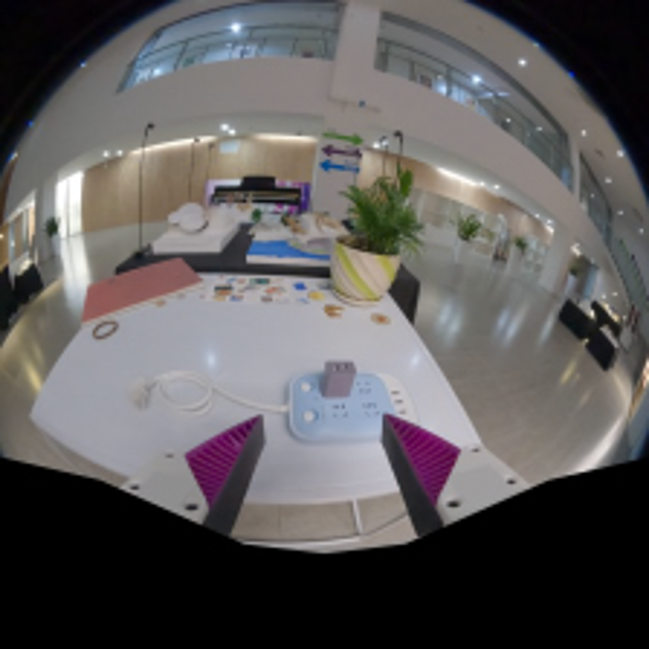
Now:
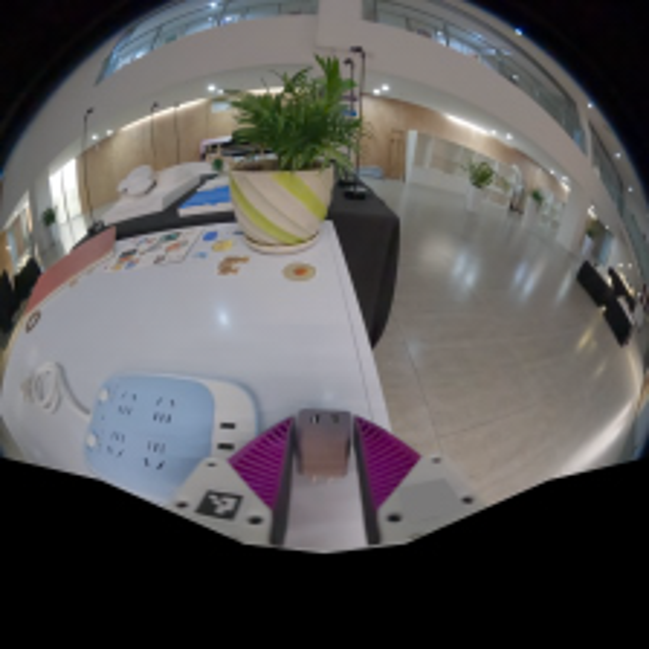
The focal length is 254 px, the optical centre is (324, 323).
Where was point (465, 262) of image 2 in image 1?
[450, 311]
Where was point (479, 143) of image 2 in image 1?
[467, 195]
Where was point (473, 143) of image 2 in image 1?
[462, 195]
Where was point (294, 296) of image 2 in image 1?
[386, 334]
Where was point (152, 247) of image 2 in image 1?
[247, 287]
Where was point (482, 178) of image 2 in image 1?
[470, 230]
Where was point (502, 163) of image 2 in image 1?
[489, 214]
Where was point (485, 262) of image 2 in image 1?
[471, 311]
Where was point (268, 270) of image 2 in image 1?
[361, 317]
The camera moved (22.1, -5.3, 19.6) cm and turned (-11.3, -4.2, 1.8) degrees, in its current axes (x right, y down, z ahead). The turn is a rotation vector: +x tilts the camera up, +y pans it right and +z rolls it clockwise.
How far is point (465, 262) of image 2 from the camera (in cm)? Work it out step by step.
In image 1: (450, 311)
Lens distortion: too large to triangulate
Depth ≈ 235.1 cm
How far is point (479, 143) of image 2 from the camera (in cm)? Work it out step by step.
In image 1: (467, 195)
Lens distortion: too large to triangulate
Depth ≈ 392.5 cm
